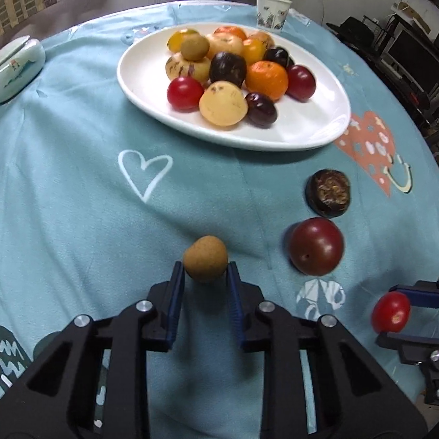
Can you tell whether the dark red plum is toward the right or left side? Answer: right
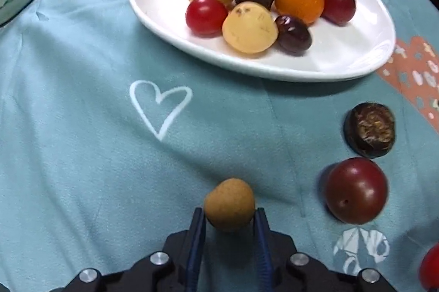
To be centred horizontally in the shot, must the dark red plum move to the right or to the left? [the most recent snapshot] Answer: left
